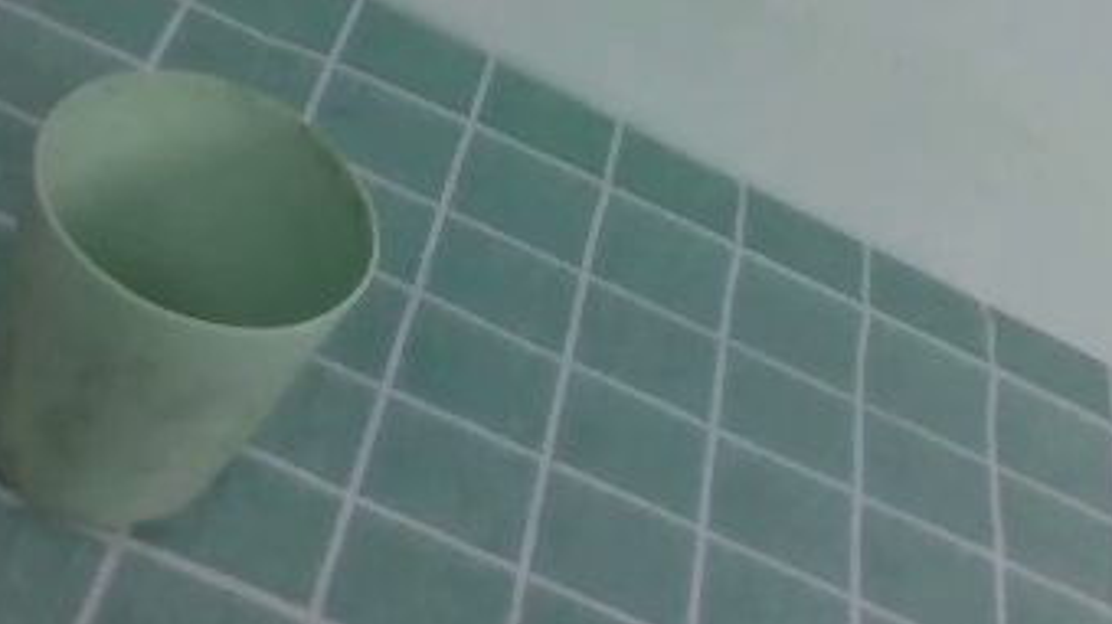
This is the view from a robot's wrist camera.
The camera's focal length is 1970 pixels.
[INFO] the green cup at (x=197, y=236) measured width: 2.7in
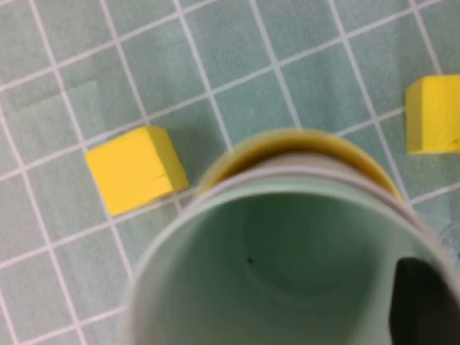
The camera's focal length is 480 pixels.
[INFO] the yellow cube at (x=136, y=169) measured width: 1.9in
